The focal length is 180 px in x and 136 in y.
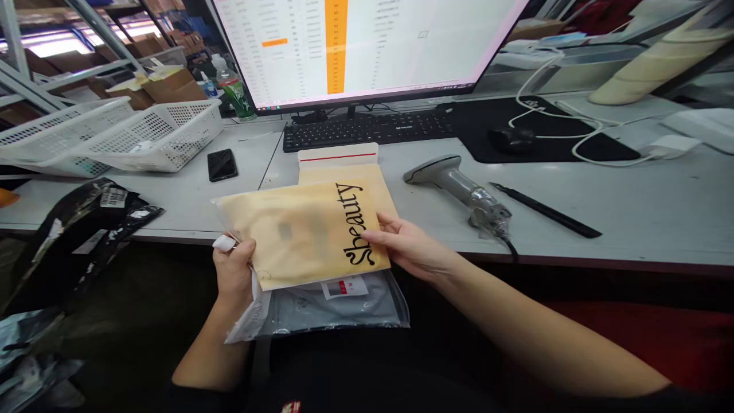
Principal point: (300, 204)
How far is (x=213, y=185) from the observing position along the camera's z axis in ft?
1.56

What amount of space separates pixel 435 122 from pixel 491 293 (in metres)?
0.51

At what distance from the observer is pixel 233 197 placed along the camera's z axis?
241 mm

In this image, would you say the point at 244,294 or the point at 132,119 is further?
the point at 132,119

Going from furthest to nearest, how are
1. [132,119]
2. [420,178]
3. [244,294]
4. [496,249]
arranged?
[132,119] → [420,178] → [496,249] → [244,294]

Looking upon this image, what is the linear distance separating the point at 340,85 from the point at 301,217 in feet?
1.50

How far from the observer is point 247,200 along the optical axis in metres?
0.24

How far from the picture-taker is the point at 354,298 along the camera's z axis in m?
0.29

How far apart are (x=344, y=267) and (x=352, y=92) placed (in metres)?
0.53

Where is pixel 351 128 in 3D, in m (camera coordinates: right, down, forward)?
(0.142, -0.277, 0.499)

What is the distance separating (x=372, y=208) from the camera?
0.833ft

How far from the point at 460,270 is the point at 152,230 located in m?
0.55

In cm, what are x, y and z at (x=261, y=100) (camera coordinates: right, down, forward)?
(-10.5, -36.5, 47.9)

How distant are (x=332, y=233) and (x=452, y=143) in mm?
442

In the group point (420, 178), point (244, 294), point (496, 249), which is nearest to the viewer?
point (244, 294)

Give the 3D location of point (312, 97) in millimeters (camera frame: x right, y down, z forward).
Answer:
(30, -365, 465)

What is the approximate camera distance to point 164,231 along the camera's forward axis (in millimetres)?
393

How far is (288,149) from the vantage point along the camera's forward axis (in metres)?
0.51

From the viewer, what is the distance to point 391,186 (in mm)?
378

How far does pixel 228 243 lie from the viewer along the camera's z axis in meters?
0.24

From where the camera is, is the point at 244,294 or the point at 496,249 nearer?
the point at 244,294

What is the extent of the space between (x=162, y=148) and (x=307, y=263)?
0.53 meters
